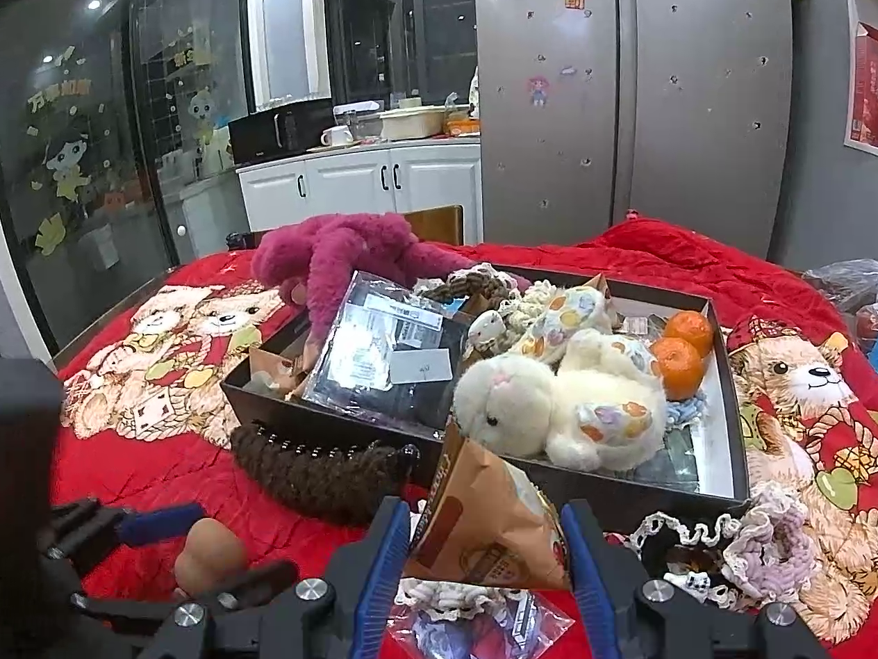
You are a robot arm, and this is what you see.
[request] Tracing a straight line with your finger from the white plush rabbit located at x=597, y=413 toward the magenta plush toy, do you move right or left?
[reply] Left
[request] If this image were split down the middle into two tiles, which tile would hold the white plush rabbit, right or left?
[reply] Right
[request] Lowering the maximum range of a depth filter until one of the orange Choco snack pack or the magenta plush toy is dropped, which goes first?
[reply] The magenta plush toy
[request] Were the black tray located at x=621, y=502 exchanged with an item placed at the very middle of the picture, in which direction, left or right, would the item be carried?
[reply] Right
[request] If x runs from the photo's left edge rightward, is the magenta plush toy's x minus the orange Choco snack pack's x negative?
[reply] Yes
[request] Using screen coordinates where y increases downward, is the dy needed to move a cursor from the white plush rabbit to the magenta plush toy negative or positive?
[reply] Negative
